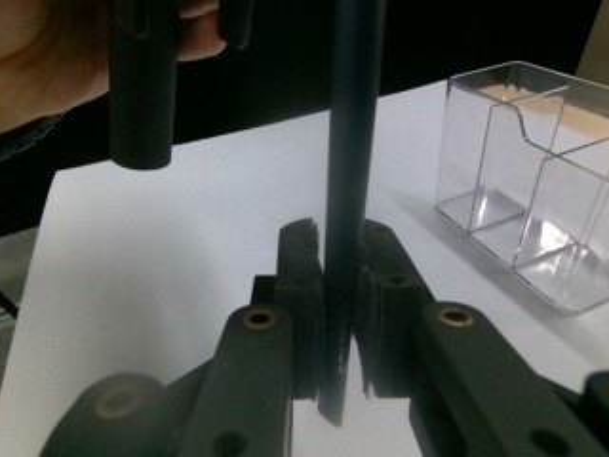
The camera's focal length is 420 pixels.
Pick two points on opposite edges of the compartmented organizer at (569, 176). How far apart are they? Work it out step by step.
True size ≈ 12.1 cm
Edges: (531, 286), (588, 82)
Size in pixels = √((588 - 531)² + (286 - 82)²) = 212 px
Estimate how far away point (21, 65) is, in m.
0.15
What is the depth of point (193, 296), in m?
0.27
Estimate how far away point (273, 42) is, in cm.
89.7
